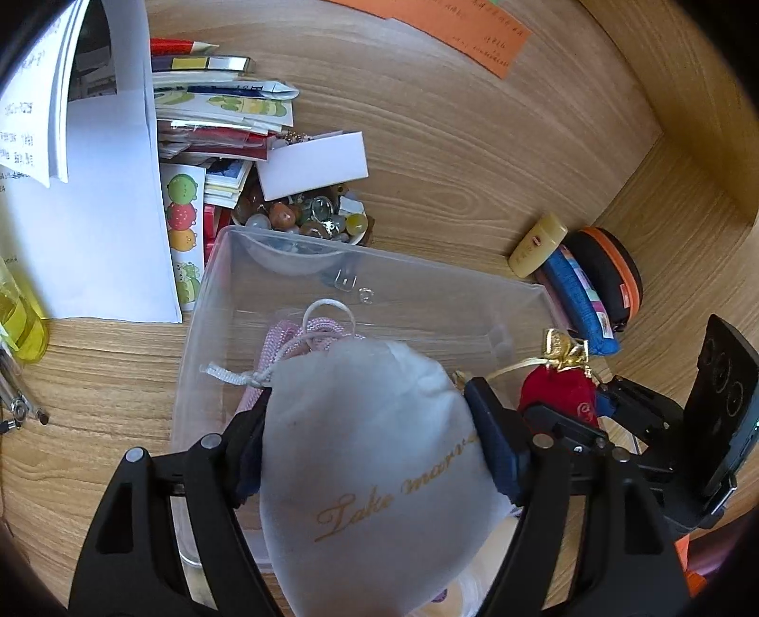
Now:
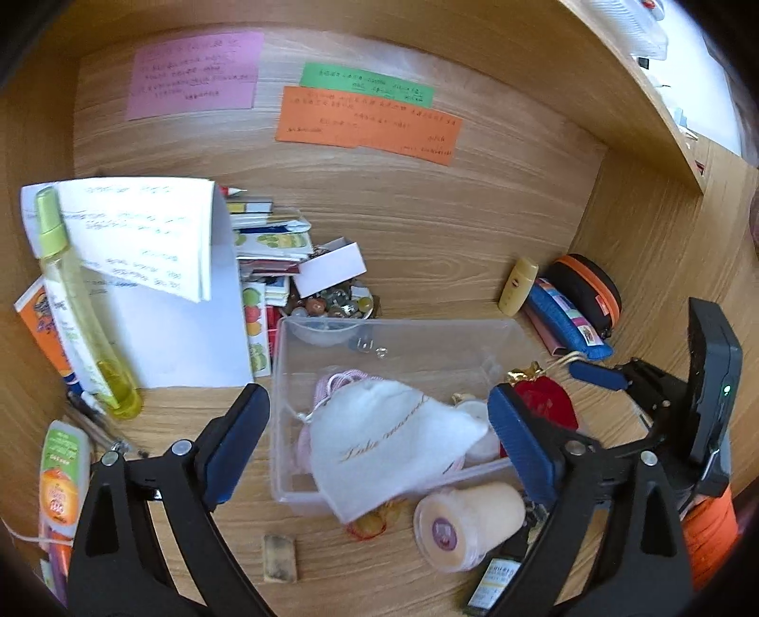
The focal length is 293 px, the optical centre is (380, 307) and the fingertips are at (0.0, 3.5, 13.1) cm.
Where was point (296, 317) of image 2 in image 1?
[252, 228]
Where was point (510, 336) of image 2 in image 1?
[530, 305]
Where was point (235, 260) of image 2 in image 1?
[156, 116]
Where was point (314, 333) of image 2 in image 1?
[274, 255]
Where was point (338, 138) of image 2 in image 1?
[368, 2]
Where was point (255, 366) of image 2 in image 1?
[185, 296]
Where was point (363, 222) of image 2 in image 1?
[374, 117]
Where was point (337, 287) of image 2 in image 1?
[321, 193]
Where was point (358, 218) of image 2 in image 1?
[369, 110]
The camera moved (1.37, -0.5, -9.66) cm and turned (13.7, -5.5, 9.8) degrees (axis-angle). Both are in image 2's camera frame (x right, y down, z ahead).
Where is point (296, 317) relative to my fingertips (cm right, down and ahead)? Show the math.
Match in image 1: (252, 228)
Lens distortion: too large to triangulate
Depth ≈ 25.8 cm
Right of the camera ≈ -7.6 cm
Down from the camera ≈ 0.9 cm
Offset = (right, down, depth) - fingertips = (-7.6, 0.9, 25.8) - (0.0, 3.5, 13.1) = (-7.6, -2.6, 12.7) cm
Between the fingers? no
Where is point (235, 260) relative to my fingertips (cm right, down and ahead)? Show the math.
Match in image 1: (156, 116)
Lens distortion: too large to triangulate
Depth ≈ 18.5 cm
Right of the camera ≈ -10.2 cm
Down from the camera ≈ -3.3 cm
Offset = (right, down, depth) - fingertips = (-10.2, -3.3, 18.5) - (0.0, 3.5, 13.1) = (-10.2, -6.8, 5.4) cm
Between the fingers? no
